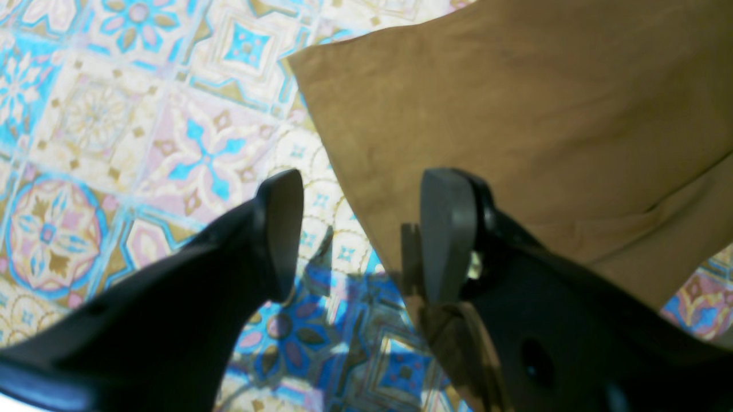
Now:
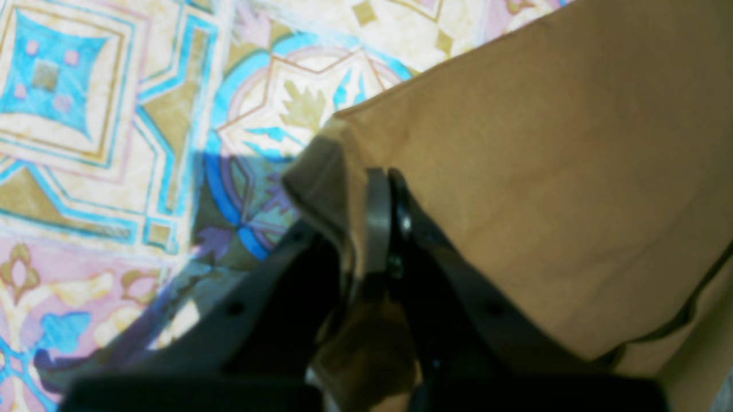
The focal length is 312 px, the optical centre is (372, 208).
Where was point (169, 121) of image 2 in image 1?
[287, 65]
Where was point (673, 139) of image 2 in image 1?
[586, 67]
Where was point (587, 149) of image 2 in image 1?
[512, 74]
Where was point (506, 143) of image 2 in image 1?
[451, 71]
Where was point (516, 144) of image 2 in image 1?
[458, 71]
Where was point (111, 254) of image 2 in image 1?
[258, 117]
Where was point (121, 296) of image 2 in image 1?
[258, 136]
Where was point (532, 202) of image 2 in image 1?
[474, 104]
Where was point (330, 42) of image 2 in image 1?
[356, 32]
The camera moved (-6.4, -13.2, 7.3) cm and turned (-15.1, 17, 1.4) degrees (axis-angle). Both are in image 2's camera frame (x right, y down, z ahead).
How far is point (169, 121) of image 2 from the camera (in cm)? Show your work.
Same point in image 1: (287, 65)
Lens distortion: small
Corrected for the turn = (287, 65) rotated by (15.1, -17, -1.4) degrees = (137, -84)
Shift in y = -84 − 121 = -205 px
Pixels from centre = -84 − 208 = -292 px
Depth = (focal length × move down − pixels from centre × move ahead) ÷ shift = (312 × (-13.2) − (-292) × 7.3) ÷ (-205) = (-4118.4 − (-2131.6)) ÷ (-205) = -1986.8 ÷ (-205) = 9.7 cm
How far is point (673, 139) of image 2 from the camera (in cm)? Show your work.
Same point in image 1: (586, 67)
Lens distortion: small
Corrected for the turn = (586, 67) rotated by (15.1, -17, -1.4) degrees = (488, -20)
Shift in x = 488 − 673 = -185 px
Pixels from centre = 488 − 372 = 116 px
Depth = (focal length × move right − pixels from centre × move ahead) ÷ shift = (312 × (-6.4) − 116 × 7.3) ÷ (-185) = (-1996.8 − 846.8) ÷ (-185) = -2843.6 ÷ (-185) = 15.4 cm
